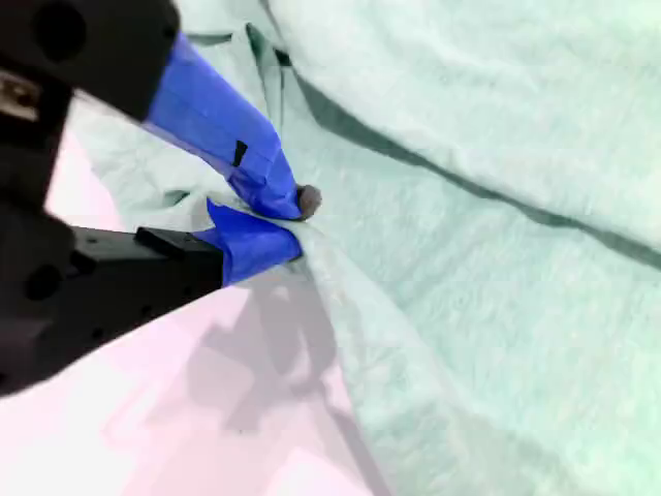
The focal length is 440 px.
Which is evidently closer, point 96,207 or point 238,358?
point 238,358

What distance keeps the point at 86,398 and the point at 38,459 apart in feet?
0.117

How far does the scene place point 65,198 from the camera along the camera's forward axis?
252mm

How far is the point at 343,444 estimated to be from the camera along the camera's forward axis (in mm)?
150

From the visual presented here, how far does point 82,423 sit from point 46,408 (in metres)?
0.026

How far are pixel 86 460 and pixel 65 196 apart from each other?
0.149m

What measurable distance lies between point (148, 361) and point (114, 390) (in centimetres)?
2.2

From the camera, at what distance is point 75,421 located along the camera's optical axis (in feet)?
0.667

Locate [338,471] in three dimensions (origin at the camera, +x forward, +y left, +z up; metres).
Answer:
(0.148, 0.005, -0.084)

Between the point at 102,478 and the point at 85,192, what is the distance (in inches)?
6.09

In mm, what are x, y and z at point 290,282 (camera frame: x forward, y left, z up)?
(178, 25, -19)

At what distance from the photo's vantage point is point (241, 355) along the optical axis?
0.178 meters

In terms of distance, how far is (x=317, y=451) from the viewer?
0.504 feet

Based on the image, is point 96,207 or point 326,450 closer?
point 326,450

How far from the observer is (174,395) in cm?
18.6

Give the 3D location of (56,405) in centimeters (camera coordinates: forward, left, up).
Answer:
(21.1, 13.7, -8.4)

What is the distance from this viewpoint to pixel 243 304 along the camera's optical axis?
0.608ft

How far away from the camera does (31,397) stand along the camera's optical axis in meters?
0.219

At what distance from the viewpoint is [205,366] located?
7.24 inches

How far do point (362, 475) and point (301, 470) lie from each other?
2.3 cm
